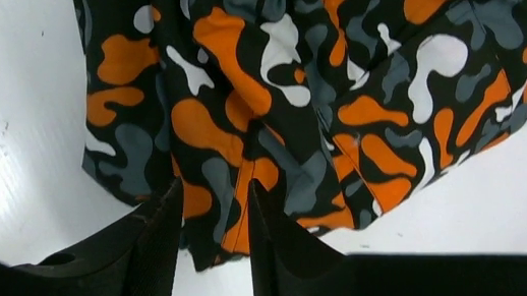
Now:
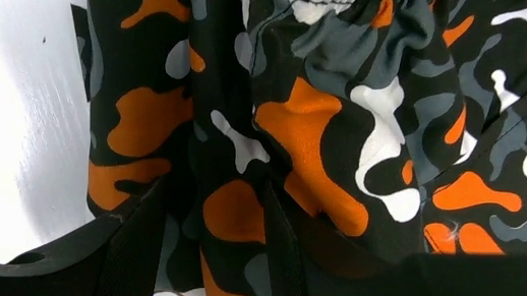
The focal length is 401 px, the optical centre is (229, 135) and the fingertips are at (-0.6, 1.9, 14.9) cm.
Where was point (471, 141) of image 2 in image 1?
[358, 70]
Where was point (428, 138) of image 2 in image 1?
[320, 64]
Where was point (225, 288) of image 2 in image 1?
[190, 182]
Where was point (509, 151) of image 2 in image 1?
[397, 82]
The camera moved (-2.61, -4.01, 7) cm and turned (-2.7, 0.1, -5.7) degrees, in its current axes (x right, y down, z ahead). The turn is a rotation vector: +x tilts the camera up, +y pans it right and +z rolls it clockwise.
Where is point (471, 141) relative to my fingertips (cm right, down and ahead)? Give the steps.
Match in image 1: (358, 70)
Lens distortion: small
Without the rotation = (358, 70) rotated by (2.7, -0.1, 5.7) degrees = (365, 64)
Parallax in x = 365 - 471 = -106 px
Pixels from centre = 365 - 229 = 136 px
Depth = (focal length * move right - pixels from centre * move ahead) / parallax = (401 * (-2.61) - 136 * 7) / (-106) = (-1046.61 - 952) / (-106) = -1998.61 / (-106) = 18.9 cm
Right of the camera = (x - centre x) * depth / focal length = (471 - 229) * 18.9 / 401 = 11.4 cm
Down from the camera = (y - centre y) * depth / focal length = (141 - 135) * 18.9 / 401 = 0.3 cm
From the fingertips = (right, down, depth) - fingertips = (11.4, 0.3, 18.9) - (-0.6, 1.9, 14.9) = (12.0, -1.6, 4.0) cm
Is that point where the fingertips would close? no
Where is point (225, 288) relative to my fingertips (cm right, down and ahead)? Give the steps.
Match in image 1: (190, 182)
Lens distortion: small
Without the rotation = (190, 182) rotated by (2.7, -0.1, 5.7) degrees = (186, 159)
Parallax in y = 159 - 288 = -129 px
Pixels from centre = 159 - 135 = 24 px
Depth = (focal length * move down - pixels from centre * move ahead) / parallax = (401 * (-4.01) - 24 * 7) / (-129) = (-1608.01 - 168) / (-129) = -1776.01 / (-129) = 13.8 cm
Right of the camera = (x - centre x) * depth / focal length = (225 - 229) * 13.8 / 401 = -0.1 cm
Down from the camera = (y - centre y) * depth / focal length = (288 - 135) * 13.8 / 401 = 5.3 cm
From the fingertips = (right, down, depth) - fingertips = (-0.1, 5.3, 13.8) - (-0.6, 1.9, 14.9) = (0.5, 3.4, -1.1) cm
Is that point where the fingertips would close? maybe
